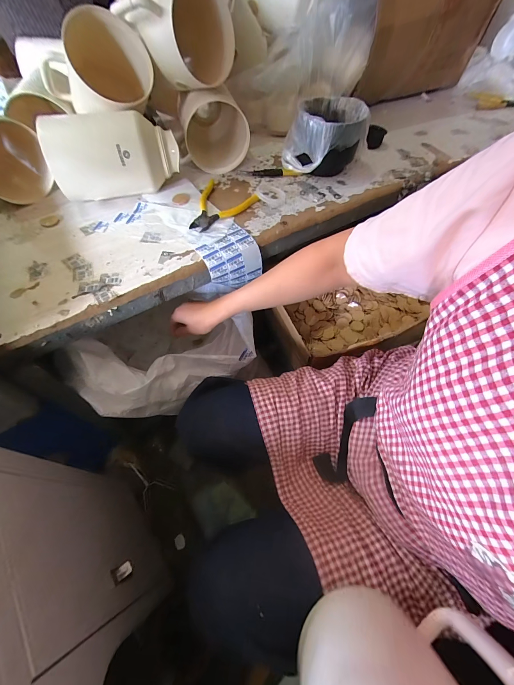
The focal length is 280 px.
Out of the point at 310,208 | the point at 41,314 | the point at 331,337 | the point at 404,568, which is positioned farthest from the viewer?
the point at 331,337

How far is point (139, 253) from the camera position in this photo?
19.05 inches

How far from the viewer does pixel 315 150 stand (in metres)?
0.579

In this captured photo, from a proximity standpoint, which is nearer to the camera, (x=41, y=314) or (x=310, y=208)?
(x=41, y=314)

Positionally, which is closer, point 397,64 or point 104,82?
point 104,82

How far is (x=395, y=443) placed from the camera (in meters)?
0.311

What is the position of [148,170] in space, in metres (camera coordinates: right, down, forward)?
(-0.205, -0.326, 0.519)

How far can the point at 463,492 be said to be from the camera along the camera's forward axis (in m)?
0.214

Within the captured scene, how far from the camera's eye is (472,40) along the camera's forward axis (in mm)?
847

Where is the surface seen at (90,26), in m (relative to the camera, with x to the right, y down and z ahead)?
(-0.292, -0.554, 0.480)

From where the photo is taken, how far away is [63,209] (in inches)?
21.48

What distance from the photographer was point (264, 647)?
313 mm

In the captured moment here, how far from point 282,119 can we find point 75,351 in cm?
77.6

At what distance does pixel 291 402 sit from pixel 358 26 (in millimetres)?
882

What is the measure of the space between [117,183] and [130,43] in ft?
0.830

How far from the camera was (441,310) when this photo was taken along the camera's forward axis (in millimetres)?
235

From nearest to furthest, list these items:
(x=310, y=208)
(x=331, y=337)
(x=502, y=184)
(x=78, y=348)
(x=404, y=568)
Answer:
(x=502, y=184), (x=404, y=568), (x=78, y=348), (x=310, y=208), (x=331, y=337)

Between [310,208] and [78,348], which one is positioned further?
[310,208]

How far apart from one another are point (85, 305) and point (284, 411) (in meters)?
0.350

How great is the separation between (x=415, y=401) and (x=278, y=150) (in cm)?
71.7

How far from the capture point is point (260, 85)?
2.181 feet

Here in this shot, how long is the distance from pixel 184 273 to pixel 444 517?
0.456 meters

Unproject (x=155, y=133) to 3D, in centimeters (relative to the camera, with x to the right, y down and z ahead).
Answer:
(-19.1, -39.4, 51.6)
